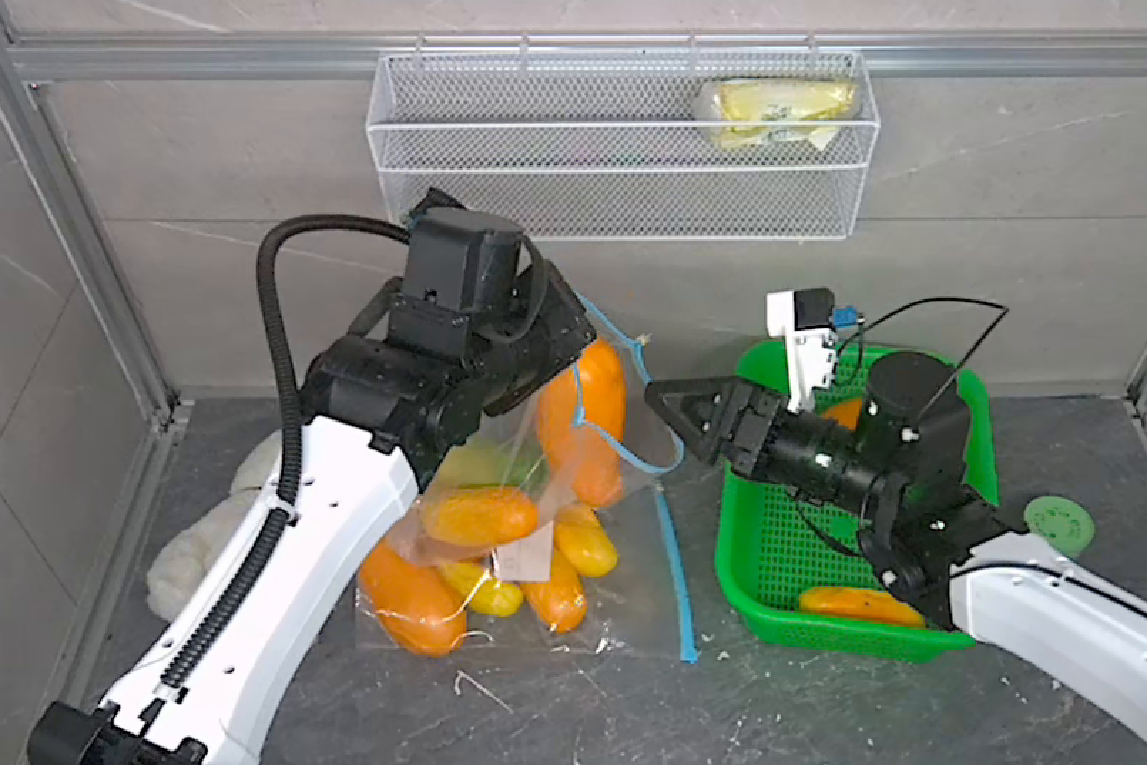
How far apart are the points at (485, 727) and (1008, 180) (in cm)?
74.3
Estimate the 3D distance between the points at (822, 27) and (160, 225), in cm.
69.9
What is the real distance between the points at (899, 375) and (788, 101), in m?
0.312
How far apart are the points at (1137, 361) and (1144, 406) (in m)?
0.061
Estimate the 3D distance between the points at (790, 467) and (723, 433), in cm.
5.9
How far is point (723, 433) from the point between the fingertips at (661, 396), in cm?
9.7
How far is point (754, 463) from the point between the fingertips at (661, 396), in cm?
10.8
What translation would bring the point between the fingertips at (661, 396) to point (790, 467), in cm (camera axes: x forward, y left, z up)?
-6.2, -8.8, -5.6
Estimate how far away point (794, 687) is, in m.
0.989
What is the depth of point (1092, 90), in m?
0.980
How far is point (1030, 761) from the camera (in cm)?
94.2
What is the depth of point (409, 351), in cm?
59.6
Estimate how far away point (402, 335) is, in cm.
59.4
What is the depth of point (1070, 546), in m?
1.046
